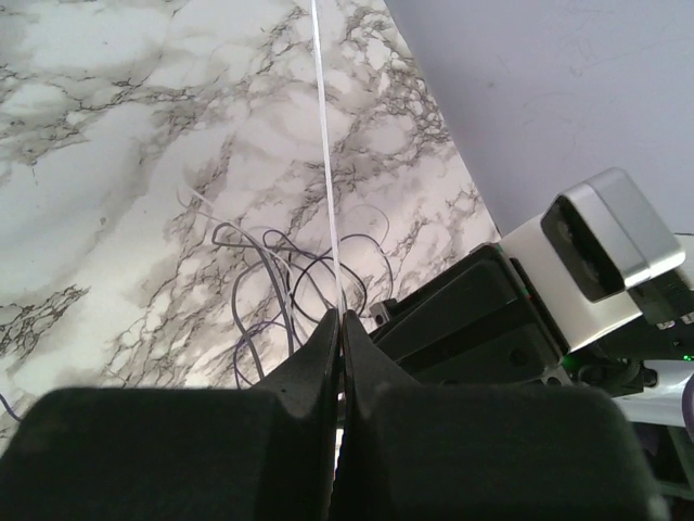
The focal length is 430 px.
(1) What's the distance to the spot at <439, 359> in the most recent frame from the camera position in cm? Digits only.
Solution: 19.0
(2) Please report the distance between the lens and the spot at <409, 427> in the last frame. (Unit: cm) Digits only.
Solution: 3.2
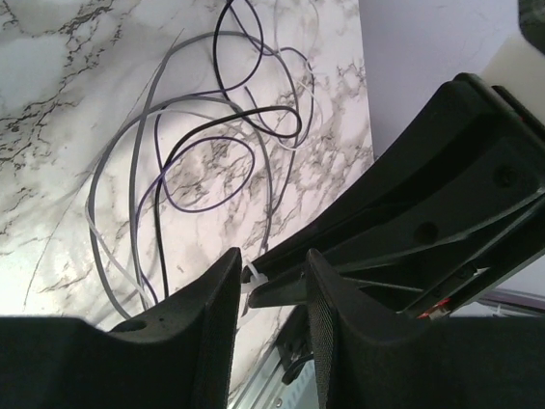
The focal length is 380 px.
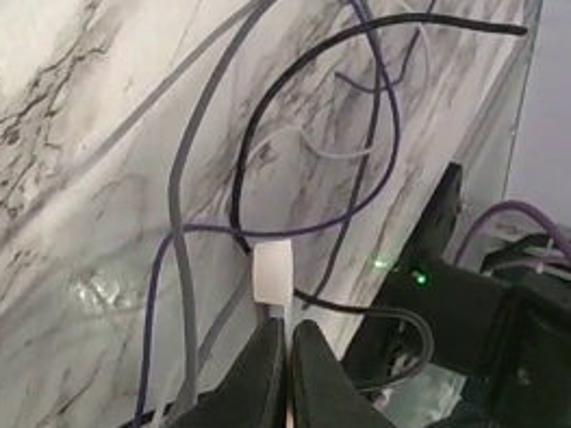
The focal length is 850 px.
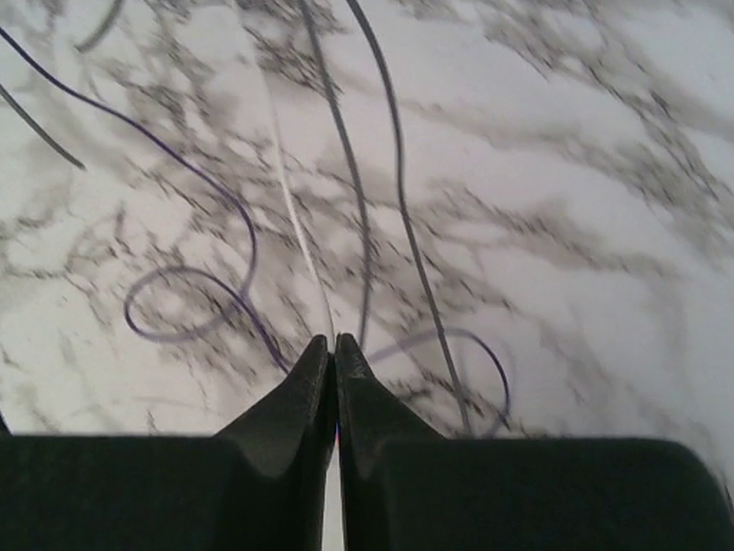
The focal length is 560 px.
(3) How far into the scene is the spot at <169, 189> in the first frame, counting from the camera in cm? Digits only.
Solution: 37.7
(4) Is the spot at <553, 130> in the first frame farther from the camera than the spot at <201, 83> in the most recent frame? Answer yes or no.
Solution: yes
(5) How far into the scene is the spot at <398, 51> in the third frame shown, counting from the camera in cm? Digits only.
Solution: 38.0
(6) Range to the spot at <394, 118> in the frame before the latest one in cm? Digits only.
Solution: 40.4
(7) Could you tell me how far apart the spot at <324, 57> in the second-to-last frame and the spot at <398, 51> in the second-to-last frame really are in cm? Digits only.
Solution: 8.4
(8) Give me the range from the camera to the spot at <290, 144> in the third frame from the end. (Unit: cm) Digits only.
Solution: 37.9
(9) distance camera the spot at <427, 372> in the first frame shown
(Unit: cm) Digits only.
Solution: 19.2
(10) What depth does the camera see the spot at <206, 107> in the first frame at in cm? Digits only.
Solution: 41.1
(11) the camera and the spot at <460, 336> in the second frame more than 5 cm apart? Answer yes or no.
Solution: no
